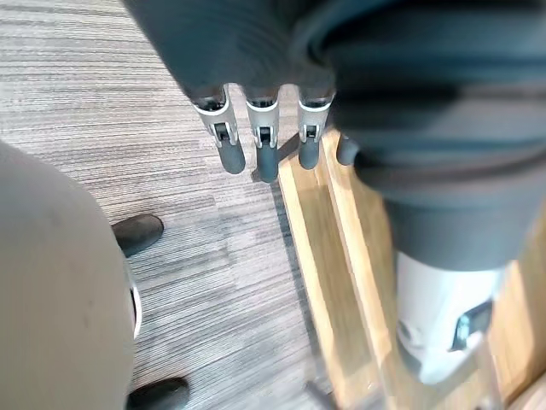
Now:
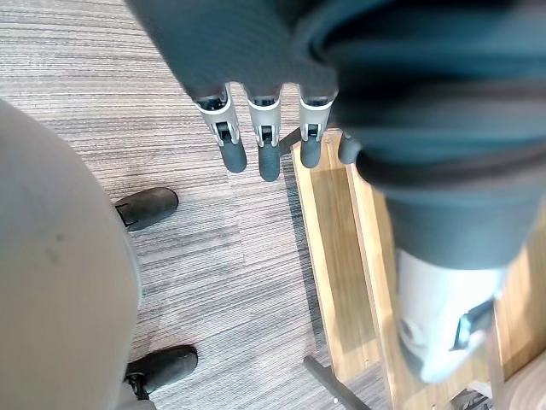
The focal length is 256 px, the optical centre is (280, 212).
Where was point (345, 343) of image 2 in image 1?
[346, 366]
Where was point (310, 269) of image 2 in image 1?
[304, 289]
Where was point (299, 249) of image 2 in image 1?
[291, 269]
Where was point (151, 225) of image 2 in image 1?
[136, 254]
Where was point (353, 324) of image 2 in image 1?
[352, 345]
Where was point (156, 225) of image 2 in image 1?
[141, 254]
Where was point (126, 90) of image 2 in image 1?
[109, 121]
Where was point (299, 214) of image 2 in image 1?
[290, 233]
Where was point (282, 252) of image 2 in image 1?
[274, 273]
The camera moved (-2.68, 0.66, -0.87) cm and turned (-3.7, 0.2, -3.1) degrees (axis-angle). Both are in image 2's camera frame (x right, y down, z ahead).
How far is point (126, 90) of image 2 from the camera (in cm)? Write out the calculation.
Same point in image 1: (109, 121)
Lens distortion: small
With the camera's turn undone = (109, 121) rotated by (3.7, -0.2, 3.1) degrees = (109, 92)
Disparity in x = 109 − 126 = -17 px
Pixels from centre = 109 − 280 = -171 px
Depth = (focal length × move right − pixels from centre × move ahead) / disparity = (256 × (-2.68) − (-171) × (-0.87)) / (-17) = (-686.08 − 148.77) / (-17) = -834.85 / (-17) = 49.1 cm
